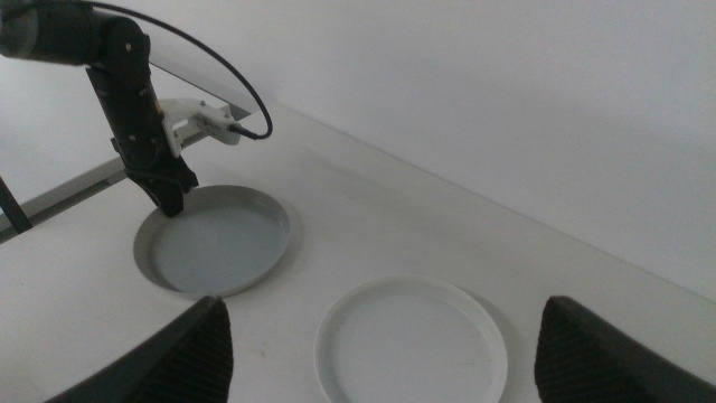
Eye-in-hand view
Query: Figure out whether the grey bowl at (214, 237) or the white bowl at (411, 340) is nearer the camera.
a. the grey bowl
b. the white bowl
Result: b
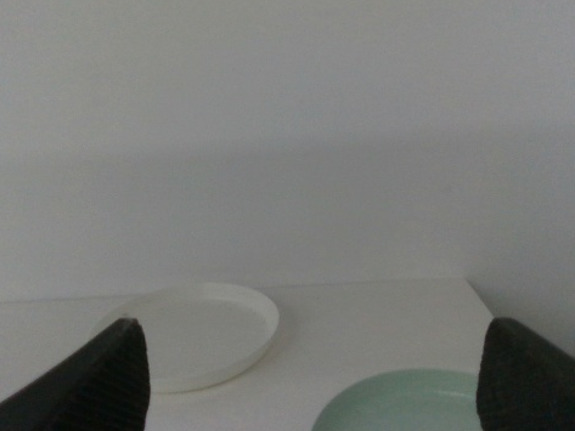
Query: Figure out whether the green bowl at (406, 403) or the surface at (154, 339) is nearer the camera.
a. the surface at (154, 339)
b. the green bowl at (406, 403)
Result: b
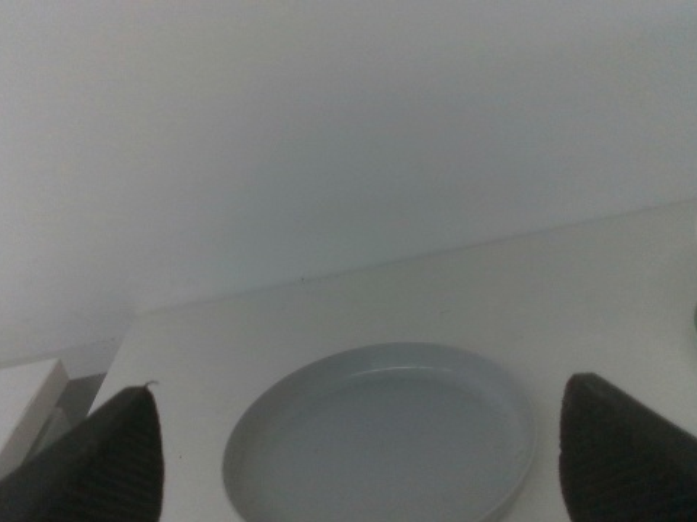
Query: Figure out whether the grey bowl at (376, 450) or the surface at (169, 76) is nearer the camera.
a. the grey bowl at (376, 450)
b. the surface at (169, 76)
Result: a
